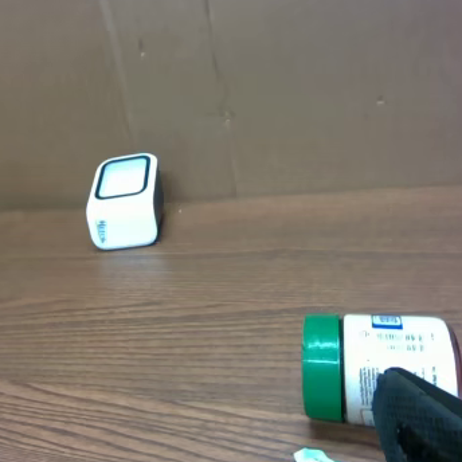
left or right from the jaws to the jar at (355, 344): Right.
remaining stroke from the jaw tips to the jar: 13.4 centimeters.
